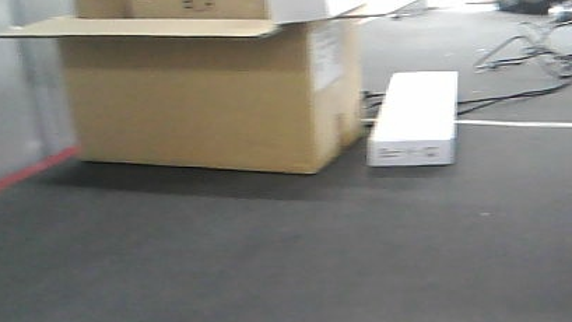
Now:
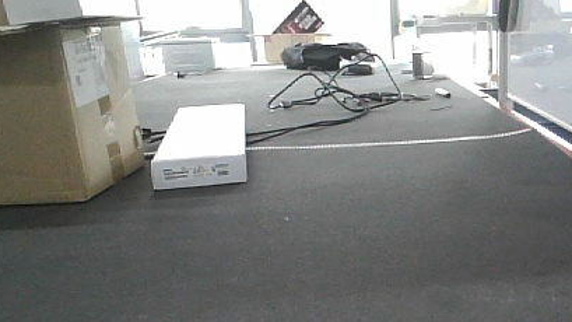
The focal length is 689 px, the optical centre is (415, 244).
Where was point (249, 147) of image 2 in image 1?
[457, 120]
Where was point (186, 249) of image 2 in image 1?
[396, 240]
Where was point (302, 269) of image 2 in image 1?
[495, 277]
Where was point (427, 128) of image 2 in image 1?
out of view
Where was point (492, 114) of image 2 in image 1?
out of view
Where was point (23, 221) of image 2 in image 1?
[266, 191]
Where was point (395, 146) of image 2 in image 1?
out of view
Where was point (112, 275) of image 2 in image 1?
[335, 260]
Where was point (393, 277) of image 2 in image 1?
out of view
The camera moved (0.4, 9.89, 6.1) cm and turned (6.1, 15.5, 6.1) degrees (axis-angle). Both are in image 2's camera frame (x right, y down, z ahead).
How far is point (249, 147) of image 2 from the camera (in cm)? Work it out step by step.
Same point in image 1: (457, 120)
Lens distortion: small
Without the rotation = (457, 120) rotated by (-6.1, -15.5, -6.1) degrees = (260, 199)
Shift in y = 199 − 147 = 52 px
Pixels from centre = 199 − 244 = -45 px
Depth = (focal length × move down − pixels from centre × move ahead) / shift = (689 × 9.89 − (-45) × 6.1) / 52 = (6814.21 − (-274.5)) / 52 = 7088.71 / 52 = 136.3 cm
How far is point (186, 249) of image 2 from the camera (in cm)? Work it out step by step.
Same point in image 1: (396, 240)
Lens distortion: small
Without the rotation = (396, 240) rotated by (-6.1, -15.5, -6.1) degrees = (207, 328)
Shift in y = 328 − 249 = 79 px
Pixels from centre = 328 − 244 = 84 px
Depth = (focal length × move down − pixels from centre × move ahead) / shift = (689 × 9.89 − 84 × 6.1) / 79 = (6814.21 − 512.4) / 79 = 6301.81 / 79 = 79.8 cm
